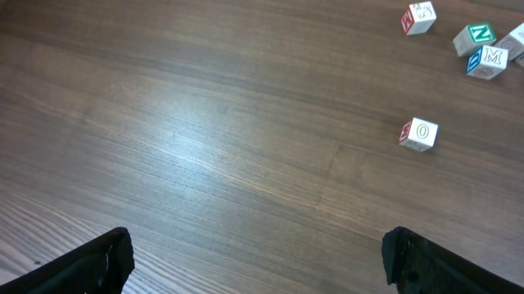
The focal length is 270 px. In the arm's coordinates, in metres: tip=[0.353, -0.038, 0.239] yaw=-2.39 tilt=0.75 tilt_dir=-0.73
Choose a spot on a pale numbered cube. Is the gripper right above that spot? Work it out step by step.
Pale numbered cube: at (488, 60)
Spot straight below the gripper: (276, 232)
Gap right in the picture ~ 0.287 m
Gap up in the picture ~ 0.225 m
Picture right, in the arm's axes = (cos(yaw), sin(yaw)) = (cos(-2.39), sin(-2.39)) = (-0.731, -0.683)
Picture up, in the arm's axes = (-sin(yaw), cos(yaw)) = (0.683, -0.731)
Move = gap right * picture right + gap up * picture up = 0.287 * (-0.731, -0.683) + 0.225 * (0.683, -0.731) = (-0.056, -0.360) m
New position = tip + move = (0.353, -0.038) + (-0.056, -0.360) = (0.297, -0.398) m
Length of the move = sqrt((-0.056)**2 + (-0.360)**2) = 0.364 m
Lined up (within 0.02 m)? 0.364 >= 0.02, so no
